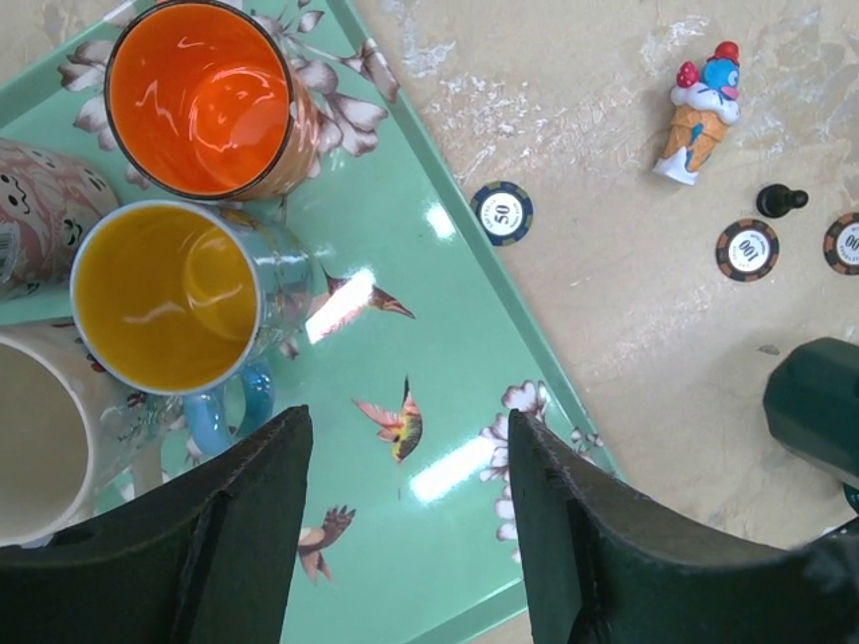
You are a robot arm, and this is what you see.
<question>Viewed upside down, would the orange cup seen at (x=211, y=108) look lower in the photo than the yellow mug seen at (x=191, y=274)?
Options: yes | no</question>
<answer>yes</answer>
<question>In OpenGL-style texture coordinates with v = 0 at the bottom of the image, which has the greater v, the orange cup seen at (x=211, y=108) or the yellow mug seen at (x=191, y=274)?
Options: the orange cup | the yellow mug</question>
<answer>the orange cup</answer>
